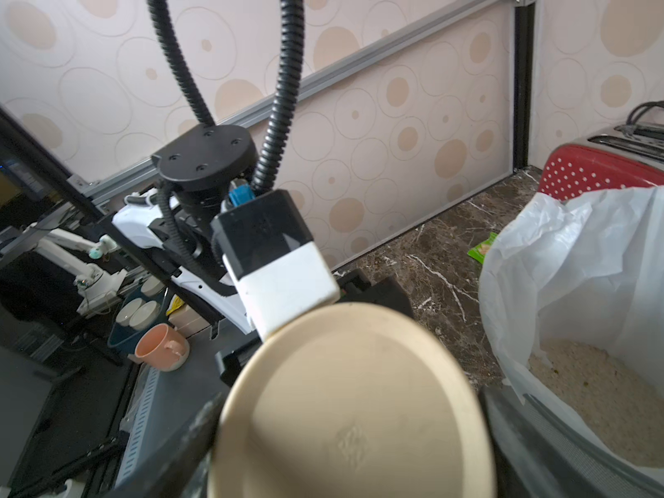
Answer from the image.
From this vantage point, how far off is the spot at (418, 405)?
[A] 5 cm
[B] 2 cm
[C] 8 cm
[D] 3 cm
C
From this vantage point, how far off is the spot at (150, 372)?
[A] 82 cm
[B] 47 cm
A
From this vantage point, how far off is the spot at (328, 133)?
[A] 66 cm
[B] 32 cm
[C] 136 cm
[D] 16 cm
A
From this vantage point, how far off is the spot at (519, 345)?
[A] 31 cm
[B] 55 cm
A
From this vantage point, how far off is the spot at (585, 49)?
[A] 79 cm
[B] 35 cm
[C] 119 cm
[D] 53 cm
D
From this vantage point, how far off is the spot at (630, 123)?
[A] 78 cm
[B] 47 cm
B
depth from camera for the spot at (597, 446)
[A] 23 cm
[B] 16 cm
B
